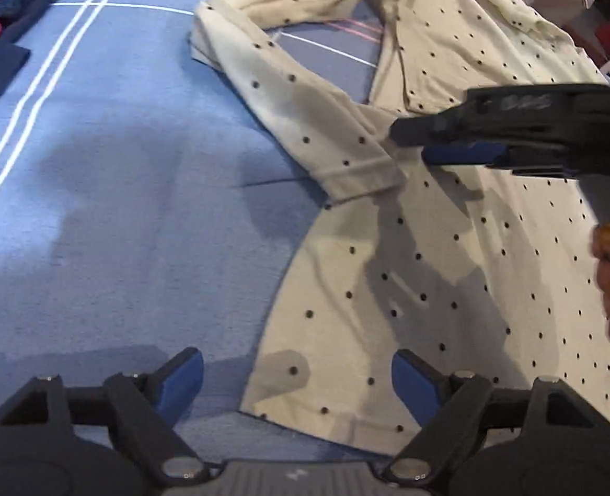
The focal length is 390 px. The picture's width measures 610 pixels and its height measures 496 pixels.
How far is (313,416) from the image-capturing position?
174 mm

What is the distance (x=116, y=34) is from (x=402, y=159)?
20.0cm

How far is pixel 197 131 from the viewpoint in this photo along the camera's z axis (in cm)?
19.9

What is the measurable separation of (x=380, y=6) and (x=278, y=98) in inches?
6.33

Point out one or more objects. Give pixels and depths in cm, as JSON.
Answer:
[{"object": "blue striped bedsheet", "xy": [93, 218], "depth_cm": 16.8}]

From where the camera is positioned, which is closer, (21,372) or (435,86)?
(21,372)

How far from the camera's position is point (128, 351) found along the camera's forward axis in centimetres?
15.7

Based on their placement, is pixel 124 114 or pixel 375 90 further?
pixel 375 90

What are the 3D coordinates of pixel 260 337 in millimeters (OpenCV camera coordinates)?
(-21, 42, 178)

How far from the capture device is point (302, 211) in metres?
0.205

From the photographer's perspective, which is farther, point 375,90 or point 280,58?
point 375,90

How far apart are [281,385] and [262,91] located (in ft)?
0.511

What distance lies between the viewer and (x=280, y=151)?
0.212 meters

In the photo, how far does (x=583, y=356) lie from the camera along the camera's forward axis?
23.9 centimetres

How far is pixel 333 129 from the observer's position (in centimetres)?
20.6

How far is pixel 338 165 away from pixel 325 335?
9.0 centimetres

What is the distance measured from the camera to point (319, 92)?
20.1cm

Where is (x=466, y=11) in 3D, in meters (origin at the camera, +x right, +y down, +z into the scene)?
(0.160, -0.235, 0.310)
